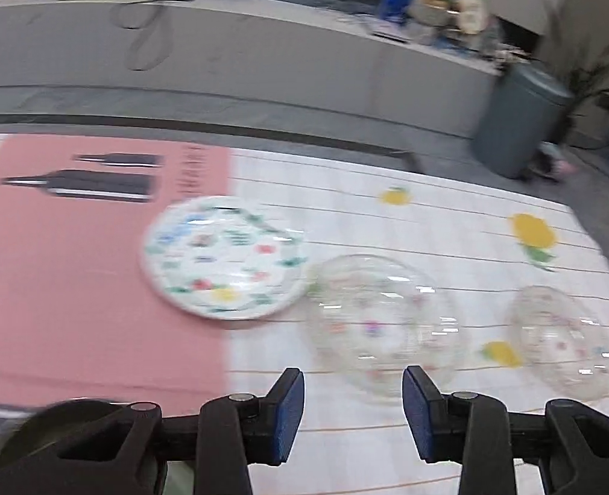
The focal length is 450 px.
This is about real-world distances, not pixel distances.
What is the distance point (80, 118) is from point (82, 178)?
0.95 m

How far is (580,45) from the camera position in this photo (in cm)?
156.9

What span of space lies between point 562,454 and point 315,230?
15.28 inches

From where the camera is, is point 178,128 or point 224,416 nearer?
point 224,416

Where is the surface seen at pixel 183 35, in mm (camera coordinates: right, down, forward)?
(-393, -663, 1274)

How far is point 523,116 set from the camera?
1.40 m

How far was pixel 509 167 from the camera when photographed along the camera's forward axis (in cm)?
153.4

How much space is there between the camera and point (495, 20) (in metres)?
1.55

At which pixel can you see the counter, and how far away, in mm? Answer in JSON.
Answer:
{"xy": [416, 231], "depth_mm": 491}

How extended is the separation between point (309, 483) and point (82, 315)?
21.1 cm

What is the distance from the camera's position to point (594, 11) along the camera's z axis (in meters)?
1.51

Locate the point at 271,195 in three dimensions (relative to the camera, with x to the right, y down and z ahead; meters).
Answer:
(-0.035, -0.055, 0.473)

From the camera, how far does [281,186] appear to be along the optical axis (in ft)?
1.60

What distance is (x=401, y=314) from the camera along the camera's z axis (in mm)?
398

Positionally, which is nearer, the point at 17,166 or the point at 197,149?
the point at 17,166

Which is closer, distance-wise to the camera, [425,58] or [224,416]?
[224,416]

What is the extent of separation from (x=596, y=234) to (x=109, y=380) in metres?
1.72

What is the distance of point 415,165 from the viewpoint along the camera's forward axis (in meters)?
1.43
